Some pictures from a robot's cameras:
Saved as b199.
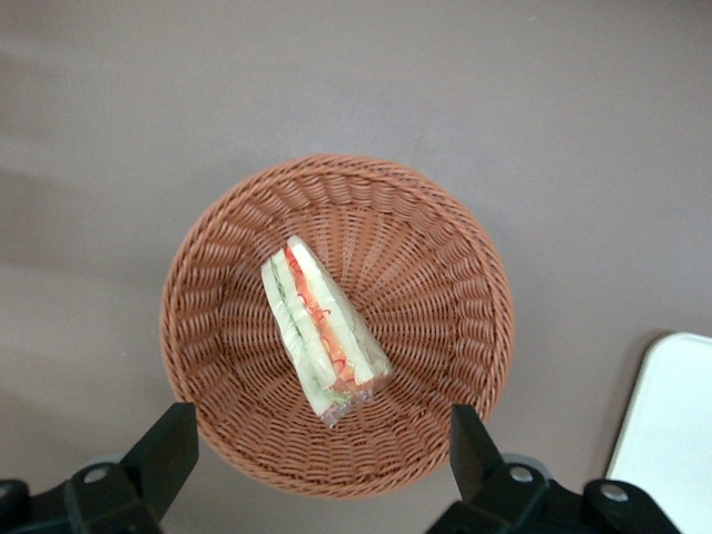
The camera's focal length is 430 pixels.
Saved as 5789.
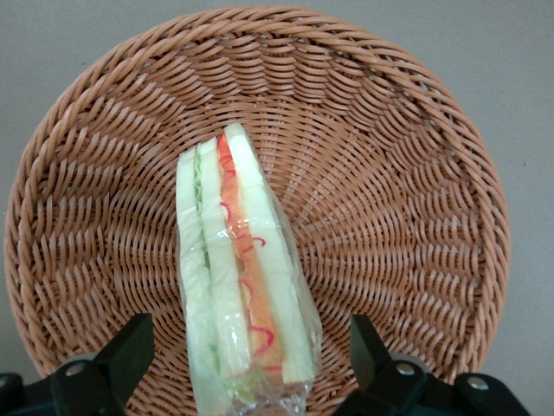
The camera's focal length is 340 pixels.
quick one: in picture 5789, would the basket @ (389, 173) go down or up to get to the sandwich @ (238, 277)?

Down

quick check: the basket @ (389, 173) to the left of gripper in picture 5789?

No

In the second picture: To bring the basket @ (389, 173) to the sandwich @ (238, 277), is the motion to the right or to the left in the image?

Left

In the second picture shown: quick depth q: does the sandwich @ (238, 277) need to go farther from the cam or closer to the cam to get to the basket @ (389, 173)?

Farther

